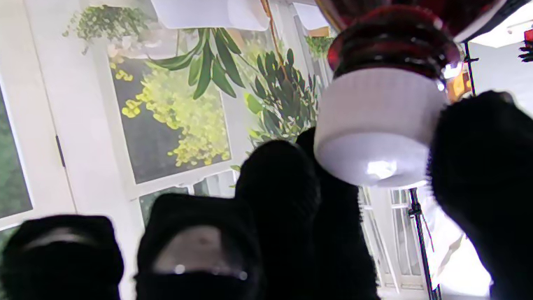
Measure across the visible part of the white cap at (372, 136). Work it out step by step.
Actual span ≈ 2.8 cm
Endpoints: (358, 184), (393, 69)
Span in the image = √((393 − 358)² + (184 − 69)²) = 120 px
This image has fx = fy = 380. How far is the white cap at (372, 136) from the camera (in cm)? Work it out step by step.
Distance = focal length × actual span ÷ span in the image = 380 × 2.8 ÷ 120 = 8.9 cm
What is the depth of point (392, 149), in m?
0.08
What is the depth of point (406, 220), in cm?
132.7
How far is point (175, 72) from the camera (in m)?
0.59
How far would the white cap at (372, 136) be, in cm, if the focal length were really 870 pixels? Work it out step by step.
Distance = focal length × actual span ÷ span in the image = 870 × 2.8 ÷ 120 = 20.3 cm
